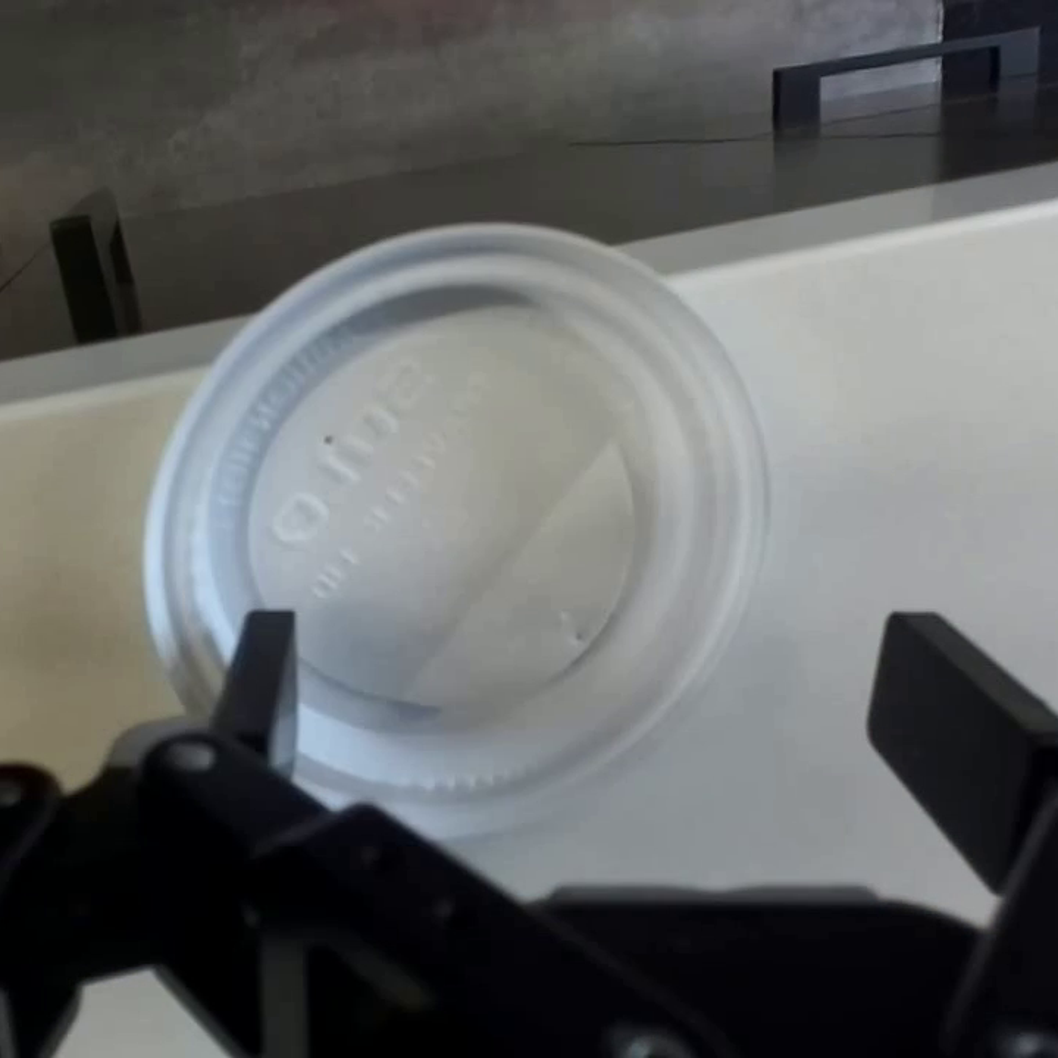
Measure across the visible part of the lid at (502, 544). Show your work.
True size ≈ 8.8 cm
Edges: (221, 356), (703, 679)
Size in pixels = √((703 − 221)² + (679 − 356)²) = 580 px
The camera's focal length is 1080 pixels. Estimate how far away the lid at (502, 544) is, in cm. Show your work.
Depth = focal length × true size / size in pixels = 1080 × 8.8 / 580 = 16.4 cm
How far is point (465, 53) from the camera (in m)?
0.973
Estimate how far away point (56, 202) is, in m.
0.946
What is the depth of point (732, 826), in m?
0.201
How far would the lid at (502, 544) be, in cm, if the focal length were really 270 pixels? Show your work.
Depth = focal length × true size / size in pixels = 270 × 8.8 / 580 = 4.1 cm
